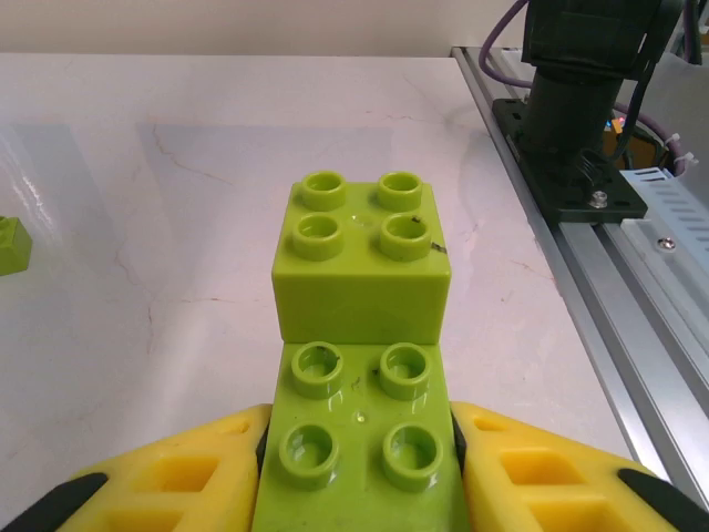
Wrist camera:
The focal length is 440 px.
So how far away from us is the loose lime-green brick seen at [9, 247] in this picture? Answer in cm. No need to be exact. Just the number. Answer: 25
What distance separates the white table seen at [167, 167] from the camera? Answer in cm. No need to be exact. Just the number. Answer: 35
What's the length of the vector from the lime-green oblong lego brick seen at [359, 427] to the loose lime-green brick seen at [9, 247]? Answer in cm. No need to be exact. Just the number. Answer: 27
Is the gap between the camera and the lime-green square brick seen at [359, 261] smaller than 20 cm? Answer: yes
